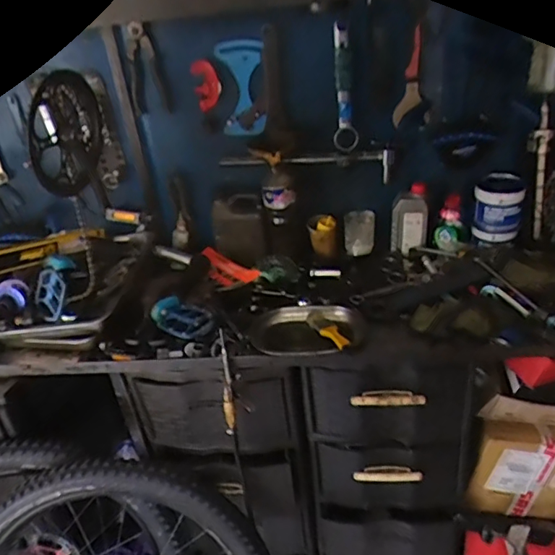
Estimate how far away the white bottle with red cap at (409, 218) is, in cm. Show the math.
Edges: (411, 186), (408, 253)
Real span ≈ 15.7 cm
Span in the image = √((411 - 408)² + (253 - 186)²) = 67 px
Focal length ≈ 530 px
Distance from the camera = focal length · real span / span in the image = 530 · 15.7 / 67 = 124.2 cm
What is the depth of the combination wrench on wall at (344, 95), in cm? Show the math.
Edges: (345, 24), (345, 153)
Real span ≈ 27.3 cm
Span in the image = 153 - 24 = 129 px
Distance from the camera = focal length · real span / span in the image = 530 · 27.3 / 129 = 112.2 cm
